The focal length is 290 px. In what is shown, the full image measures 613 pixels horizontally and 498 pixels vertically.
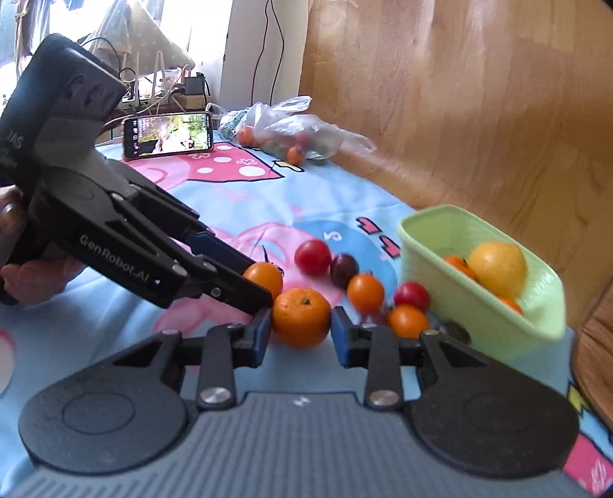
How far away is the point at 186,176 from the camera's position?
0.355 metres

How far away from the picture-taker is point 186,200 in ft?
0.988

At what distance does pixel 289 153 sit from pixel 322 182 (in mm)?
95

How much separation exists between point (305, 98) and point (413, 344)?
48.4cm

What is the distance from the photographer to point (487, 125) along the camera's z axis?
308 millimetres

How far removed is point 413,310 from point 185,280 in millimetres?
146

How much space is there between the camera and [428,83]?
364 mm

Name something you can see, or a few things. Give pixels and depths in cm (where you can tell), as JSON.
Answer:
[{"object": "tomato", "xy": [264, 276], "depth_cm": 16.7}, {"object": "pale green basket", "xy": [422, 238]}, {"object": "mandarin", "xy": [302, 317], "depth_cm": 13.2}, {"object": "large yellow-orange fruit", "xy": [498, 268], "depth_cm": 20.0}, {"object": "propped phone", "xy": [169, 134], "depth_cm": 41.4}, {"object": "wooden wall", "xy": [460, 96], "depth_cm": 32.6}]

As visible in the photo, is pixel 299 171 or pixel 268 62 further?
pixel 268 62

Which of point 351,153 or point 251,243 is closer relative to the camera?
point 251,243

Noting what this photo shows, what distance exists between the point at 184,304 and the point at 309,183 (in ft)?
0.886

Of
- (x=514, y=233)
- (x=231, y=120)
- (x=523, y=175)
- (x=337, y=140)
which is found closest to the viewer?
(x=523, y=175)

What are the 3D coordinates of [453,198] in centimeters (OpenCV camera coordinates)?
(23.6, -7.5, 39.4)

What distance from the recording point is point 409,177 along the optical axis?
44.8cm

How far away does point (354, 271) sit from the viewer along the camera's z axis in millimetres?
216

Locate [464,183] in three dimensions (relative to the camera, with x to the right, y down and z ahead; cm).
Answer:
(24.7, -9.6, 37.2)

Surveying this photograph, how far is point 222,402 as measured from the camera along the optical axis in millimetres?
53

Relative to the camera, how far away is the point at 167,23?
83.5 centimetres
